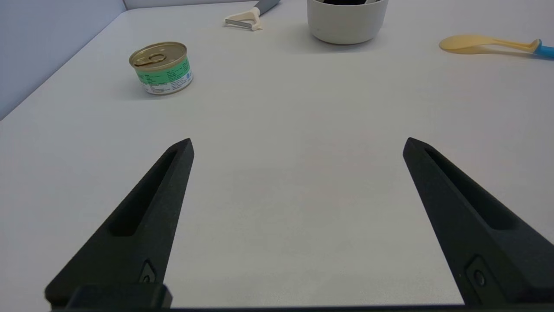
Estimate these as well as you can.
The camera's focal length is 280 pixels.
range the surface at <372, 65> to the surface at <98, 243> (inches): 13.9
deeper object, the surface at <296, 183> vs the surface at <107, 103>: surface at <107, 103>
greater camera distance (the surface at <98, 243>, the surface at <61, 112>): surface at <61, 112>
